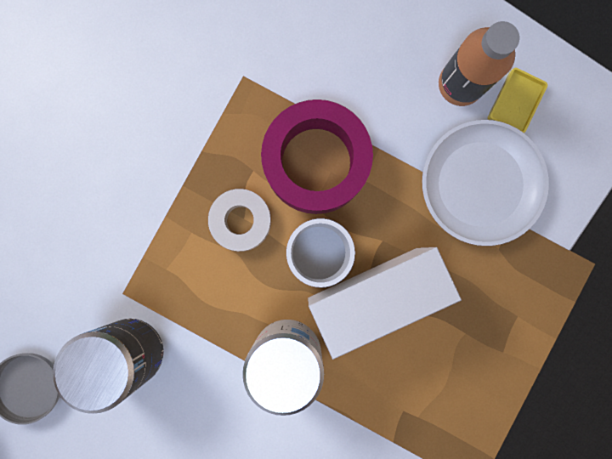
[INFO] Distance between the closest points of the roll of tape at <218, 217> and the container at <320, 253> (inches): 1
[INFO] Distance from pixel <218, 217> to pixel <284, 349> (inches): 7
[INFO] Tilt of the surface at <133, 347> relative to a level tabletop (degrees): 90
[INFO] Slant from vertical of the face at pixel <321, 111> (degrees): 90
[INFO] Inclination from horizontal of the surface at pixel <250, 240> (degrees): 0
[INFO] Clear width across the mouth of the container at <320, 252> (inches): 2
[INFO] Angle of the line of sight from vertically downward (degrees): 3
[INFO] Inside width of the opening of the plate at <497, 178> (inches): 5
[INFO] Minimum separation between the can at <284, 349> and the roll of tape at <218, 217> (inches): 3
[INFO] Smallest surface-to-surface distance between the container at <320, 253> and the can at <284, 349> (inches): 2
